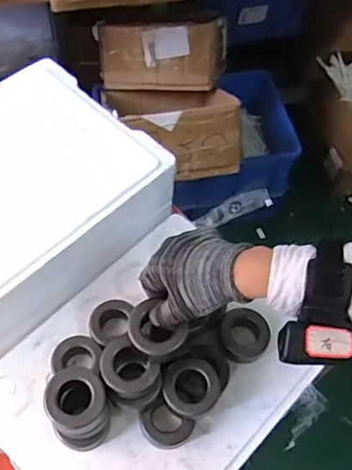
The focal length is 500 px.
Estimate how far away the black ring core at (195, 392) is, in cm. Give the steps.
Edges: (191, 358), (191, 418)
Actual size ~ 6.4 cm
Size in the image = 418 - 358 = 60 px
Depth = focal length * actual size / size in the image = 500 * 6.4 / 60 = 53.3 cm
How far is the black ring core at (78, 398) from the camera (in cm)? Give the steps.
Edges: (75, 366), (75, 430)
Actual size ~ 6.5 cm
Size in the image = 430 - 366 = 64 px
Depth = focal length * actual size / size in the image = 500 * 6.5 / 64 = 50.8 cm
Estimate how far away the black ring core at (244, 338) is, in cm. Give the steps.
Edges: (244, 307), (244, 363)
Actual size ~ 6.7 cm
Size in the image = 363 - 307 = 56 px
Depth = focal length * actual size / size in the image = 500 * 6.7 / 56 = 59.8 cm
